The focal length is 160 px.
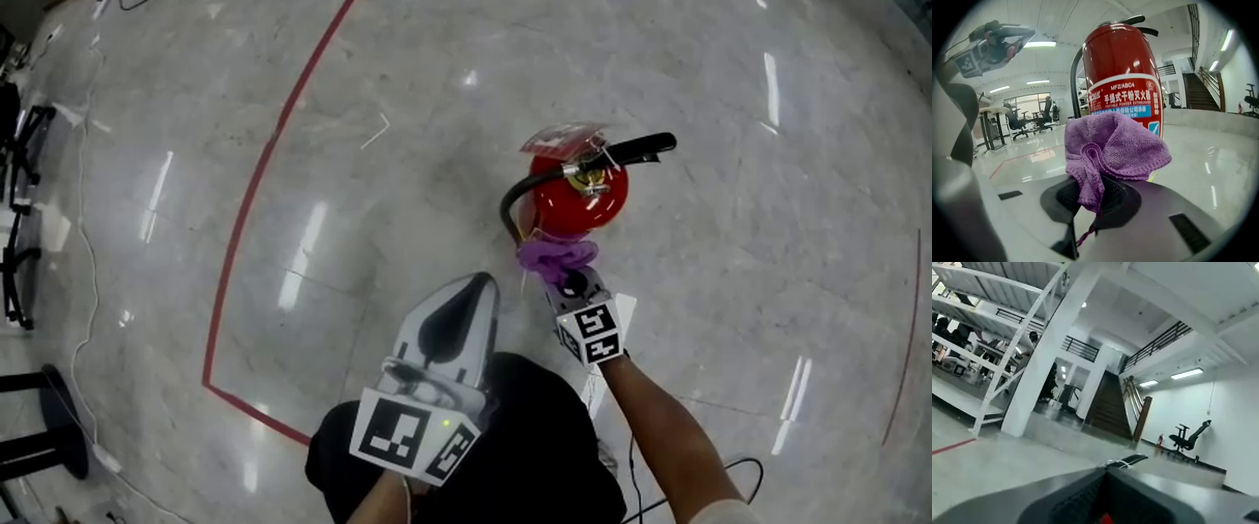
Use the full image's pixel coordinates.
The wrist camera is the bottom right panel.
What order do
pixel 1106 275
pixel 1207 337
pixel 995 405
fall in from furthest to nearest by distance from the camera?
pixel 1207 337 > pixel 1106 275 > pixel 995 405

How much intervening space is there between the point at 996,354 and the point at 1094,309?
196.60 inches

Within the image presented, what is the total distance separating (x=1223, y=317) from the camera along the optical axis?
2.08 m

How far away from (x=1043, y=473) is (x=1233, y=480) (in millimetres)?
3324

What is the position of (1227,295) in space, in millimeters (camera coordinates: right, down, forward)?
(1991, -1502, 1676)

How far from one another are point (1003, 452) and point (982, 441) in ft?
0.65

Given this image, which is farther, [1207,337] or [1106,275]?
[1207,337]

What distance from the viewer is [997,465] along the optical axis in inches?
34.79

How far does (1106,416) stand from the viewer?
4.31 meters

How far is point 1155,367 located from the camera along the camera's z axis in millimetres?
4777

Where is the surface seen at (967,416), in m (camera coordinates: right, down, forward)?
(-1.342, 0.250, 1.395)

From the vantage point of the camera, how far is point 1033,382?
1.68 metres

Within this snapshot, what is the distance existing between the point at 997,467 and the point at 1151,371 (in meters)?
5.16

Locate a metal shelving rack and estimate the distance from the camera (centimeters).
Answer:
(994,319), 122.8 centimeters

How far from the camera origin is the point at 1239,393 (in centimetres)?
262.3

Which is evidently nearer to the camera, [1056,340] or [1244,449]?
[1056,340]

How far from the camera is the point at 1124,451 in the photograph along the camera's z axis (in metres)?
1.91

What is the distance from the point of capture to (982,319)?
1.36 metres
